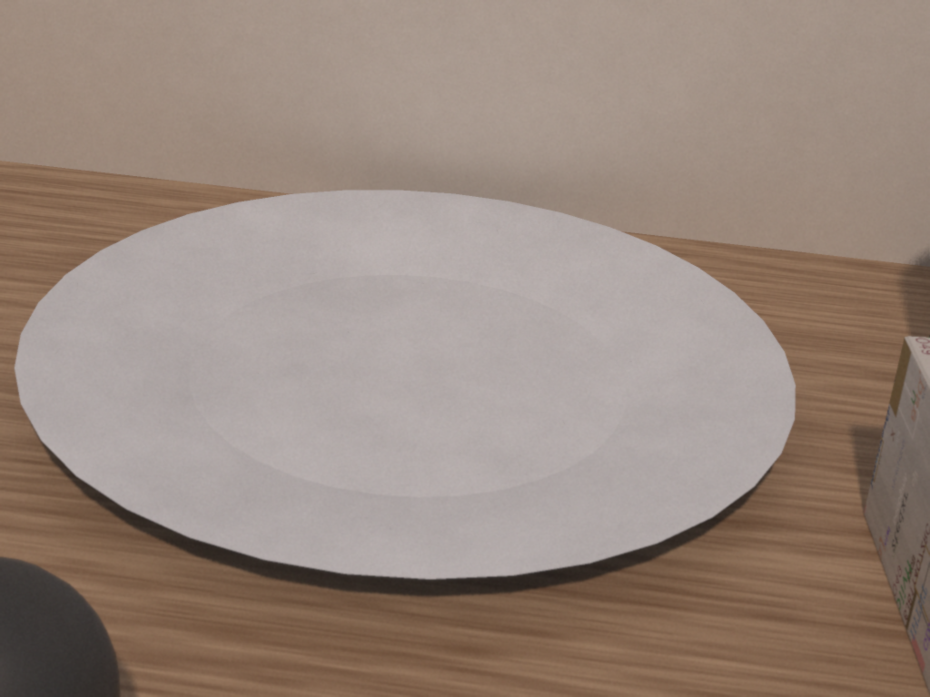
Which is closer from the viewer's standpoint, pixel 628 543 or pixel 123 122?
pixel 628 543

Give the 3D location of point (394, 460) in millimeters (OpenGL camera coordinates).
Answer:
(-22, -34, -478)

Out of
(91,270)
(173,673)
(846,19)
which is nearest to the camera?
(173,673)

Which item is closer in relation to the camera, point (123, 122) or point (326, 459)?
point (326, 459)

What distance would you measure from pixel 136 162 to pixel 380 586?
0.30 meters

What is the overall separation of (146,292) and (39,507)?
117mm

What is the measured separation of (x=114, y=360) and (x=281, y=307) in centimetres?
7.5

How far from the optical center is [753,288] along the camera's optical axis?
1.996 feet

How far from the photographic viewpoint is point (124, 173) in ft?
2.18

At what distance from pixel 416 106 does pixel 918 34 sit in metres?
0.20

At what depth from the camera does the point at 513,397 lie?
0.52 m

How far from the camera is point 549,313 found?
0.57m

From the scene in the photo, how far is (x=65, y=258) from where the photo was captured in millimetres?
593

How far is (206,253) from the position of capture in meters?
0.58

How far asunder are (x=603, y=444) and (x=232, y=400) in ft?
0.39

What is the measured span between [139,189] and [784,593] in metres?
0.34

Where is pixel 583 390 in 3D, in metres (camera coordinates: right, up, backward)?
(0.040, -0.014, -0.523)

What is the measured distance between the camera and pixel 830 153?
0.62 meters

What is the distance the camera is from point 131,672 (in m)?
0.39

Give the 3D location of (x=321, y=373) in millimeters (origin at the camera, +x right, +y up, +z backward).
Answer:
(-48, -8, -521)

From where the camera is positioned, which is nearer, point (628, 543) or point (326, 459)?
point (628, 543)

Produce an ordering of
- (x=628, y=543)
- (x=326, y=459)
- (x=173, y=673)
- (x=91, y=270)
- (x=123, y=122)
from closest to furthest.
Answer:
1. (x=173, y=673)
2. (x=628, y=543)
3. (x=326, y=459)
4. (x=91, y=270)
5. (x=123, y=122)

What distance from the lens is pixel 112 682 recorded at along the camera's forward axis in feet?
1.10
